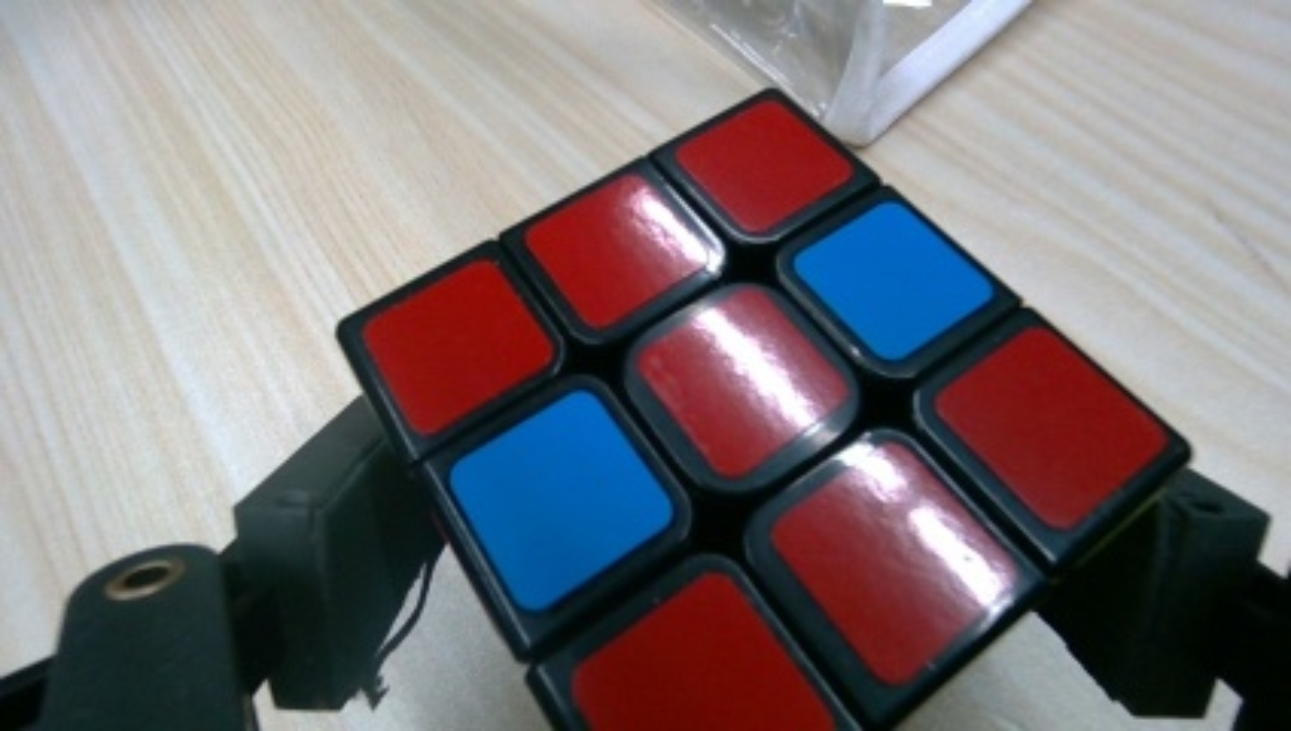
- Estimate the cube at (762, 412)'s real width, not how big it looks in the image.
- 0.018 m
